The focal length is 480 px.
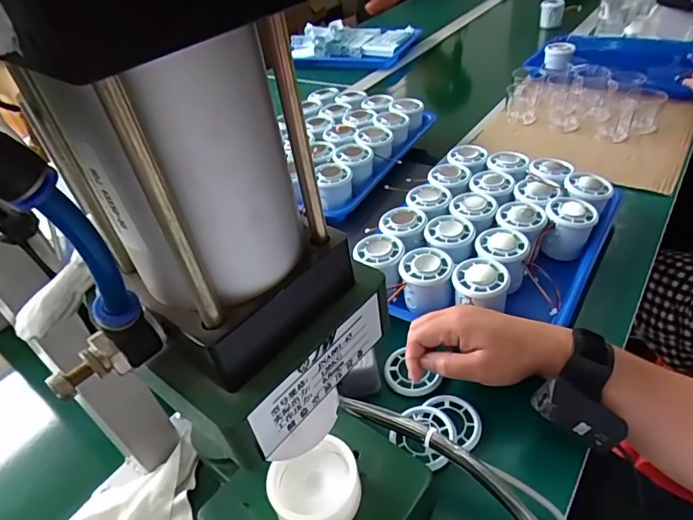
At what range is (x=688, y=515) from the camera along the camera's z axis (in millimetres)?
465

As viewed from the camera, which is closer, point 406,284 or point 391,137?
point 406,284

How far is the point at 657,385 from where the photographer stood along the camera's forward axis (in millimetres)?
386

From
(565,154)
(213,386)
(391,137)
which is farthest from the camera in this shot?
(565,154)

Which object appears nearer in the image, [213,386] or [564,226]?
[213,386]

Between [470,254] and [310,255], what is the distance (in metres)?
0.38

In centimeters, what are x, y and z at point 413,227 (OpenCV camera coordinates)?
(8.0, -3.8, 57.0)

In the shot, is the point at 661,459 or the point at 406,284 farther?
the point at 406,284

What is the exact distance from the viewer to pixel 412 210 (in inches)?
23.45

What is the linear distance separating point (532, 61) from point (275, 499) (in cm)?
106.9

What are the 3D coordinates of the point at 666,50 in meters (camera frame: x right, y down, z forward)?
(0.816, -0.534, 1.175)

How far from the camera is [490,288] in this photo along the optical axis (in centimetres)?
47.7

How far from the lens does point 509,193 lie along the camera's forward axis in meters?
0.61

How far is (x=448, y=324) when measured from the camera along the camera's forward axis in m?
0.41

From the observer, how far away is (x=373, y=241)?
1.838ft

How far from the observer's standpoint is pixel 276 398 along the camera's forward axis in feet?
0.61

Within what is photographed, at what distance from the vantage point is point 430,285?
0.49 meters

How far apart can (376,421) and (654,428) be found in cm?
22.8

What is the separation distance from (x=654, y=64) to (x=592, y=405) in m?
1.19

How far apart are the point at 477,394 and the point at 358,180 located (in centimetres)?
37.2

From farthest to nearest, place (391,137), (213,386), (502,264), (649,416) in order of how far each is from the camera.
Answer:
(391,137) → (502,264) → (649,416) → (213,386)

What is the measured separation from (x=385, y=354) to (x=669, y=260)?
71.7 cm

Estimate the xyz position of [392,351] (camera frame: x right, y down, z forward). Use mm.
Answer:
(48, 93, 487)
